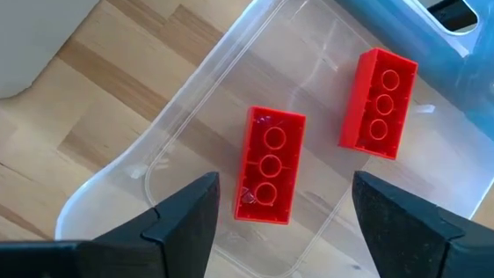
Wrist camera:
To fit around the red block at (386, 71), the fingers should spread 1.4 in.
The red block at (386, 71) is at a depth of 7.0 in.
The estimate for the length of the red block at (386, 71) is 2.5 in.
